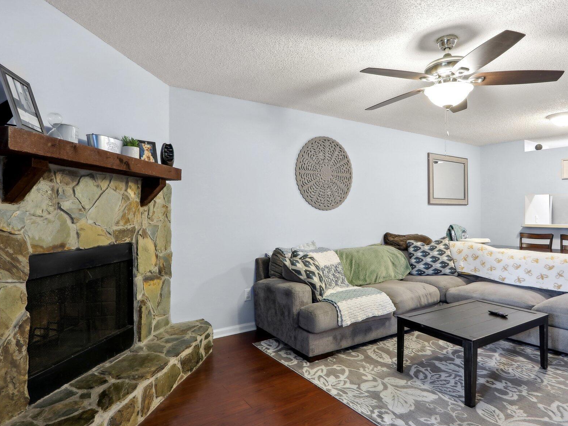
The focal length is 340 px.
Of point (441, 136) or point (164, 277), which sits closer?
point (164, 277)

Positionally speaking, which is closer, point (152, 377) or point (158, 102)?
point (152, 377)

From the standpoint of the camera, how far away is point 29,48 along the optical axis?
6.06 ft

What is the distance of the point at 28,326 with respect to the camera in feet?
5.78

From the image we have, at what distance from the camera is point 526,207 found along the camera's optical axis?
5.59 metres

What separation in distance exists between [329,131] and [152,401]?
330cm

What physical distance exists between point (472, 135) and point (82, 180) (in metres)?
5.24

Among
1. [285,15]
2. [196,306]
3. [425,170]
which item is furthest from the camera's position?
[425,170]

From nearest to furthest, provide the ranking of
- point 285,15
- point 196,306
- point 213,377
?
point 285,15 → point 213,377 → point 196,306

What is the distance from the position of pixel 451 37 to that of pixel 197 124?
7.35 feet

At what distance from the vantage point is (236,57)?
2.58 metres

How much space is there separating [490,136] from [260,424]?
17.3 feet

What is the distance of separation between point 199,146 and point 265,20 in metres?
1.52

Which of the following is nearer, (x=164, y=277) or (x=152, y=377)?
(x=152, y=377)

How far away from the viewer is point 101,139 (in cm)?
210

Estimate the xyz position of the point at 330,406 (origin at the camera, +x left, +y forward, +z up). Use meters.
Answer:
(-0.29, 2.19, -1.22)

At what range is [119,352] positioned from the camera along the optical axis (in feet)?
7.93

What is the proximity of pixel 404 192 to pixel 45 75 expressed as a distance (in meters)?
4.42

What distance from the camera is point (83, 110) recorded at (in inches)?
86.1

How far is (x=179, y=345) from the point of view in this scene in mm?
2609

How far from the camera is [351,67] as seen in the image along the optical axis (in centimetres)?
274

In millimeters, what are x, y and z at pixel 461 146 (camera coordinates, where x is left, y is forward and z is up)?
(-3040, 5838, 1146)

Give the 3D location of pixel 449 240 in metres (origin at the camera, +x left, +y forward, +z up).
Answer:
(-2.33, 4.81, -0.39)
